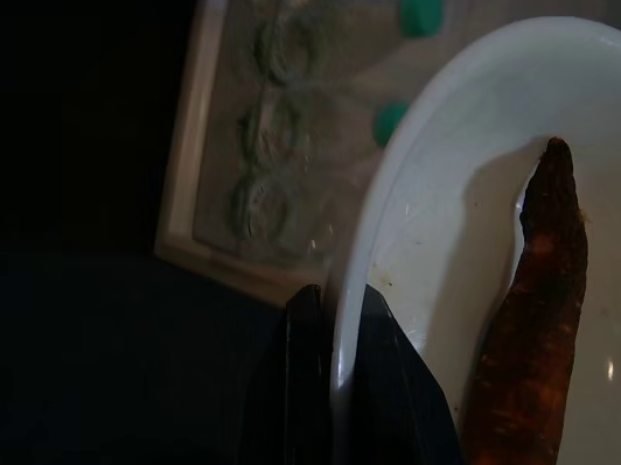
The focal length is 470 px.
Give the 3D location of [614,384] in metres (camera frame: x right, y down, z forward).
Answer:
(0.094, 0.047, 0.153)

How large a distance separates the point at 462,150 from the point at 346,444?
0.083m

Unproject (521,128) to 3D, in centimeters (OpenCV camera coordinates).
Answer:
(5.7, -2.8, 12.9)

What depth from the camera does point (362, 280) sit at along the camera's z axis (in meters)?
0.077

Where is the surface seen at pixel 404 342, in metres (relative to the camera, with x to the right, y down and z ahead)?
(0.015, 0.018, 0.078)

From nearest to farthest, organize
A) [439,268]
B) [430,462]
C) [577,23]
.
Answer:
[430,462] < [577,23] < [439,268]

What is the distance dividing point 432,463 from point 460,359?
78 millimetres

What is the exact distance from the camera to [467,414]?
13.0 cm

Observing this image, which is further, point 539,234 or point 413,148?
point 539,234

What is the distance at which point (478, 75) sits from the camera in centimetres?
9.4

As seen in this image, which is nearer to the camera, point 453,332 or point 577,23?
point 577,23

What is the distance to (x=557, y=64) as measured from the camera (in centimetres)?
10.8

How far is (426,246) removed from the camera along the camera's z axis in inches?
5.16

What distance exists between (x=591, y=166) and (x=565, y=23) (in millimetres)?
59

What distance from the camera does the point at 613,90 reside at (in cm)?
11.8

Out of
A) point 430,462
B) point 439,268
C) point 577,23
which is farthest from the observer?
point 439,268

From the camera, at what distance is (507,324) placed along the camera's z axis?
0.438 ft

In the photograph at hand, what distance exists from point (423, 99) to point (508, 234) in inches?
2.90

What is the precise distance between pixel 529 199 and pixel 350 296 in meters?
0.089

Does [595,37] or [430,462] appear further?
[595,37]

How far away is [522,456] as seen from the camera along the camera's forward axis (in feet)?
0.401

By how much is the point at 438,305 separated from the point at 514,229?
0.108 ft

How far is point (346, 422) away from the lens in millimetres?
73
